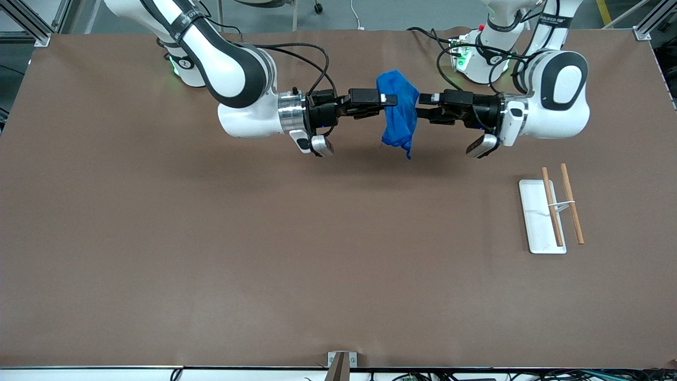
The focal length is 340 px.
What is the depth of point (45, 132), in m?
1.248
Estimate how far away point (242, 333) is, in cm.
100.2
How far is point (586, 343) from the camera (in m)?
0.970
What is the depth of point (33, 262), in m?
1.081
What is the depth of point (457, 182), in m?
1.148
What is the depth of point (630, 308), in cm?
99.9
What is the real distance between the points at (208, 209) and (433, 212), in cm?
73.8
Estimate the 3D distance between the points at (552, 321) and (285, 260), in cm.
80.2
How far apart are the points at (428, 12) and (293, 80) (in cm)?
172.4
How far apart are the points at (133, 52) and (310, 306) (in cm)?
120.4
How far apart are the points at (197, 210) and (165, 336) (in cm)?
38.6
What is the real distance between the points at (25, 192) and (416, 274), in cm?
131.8
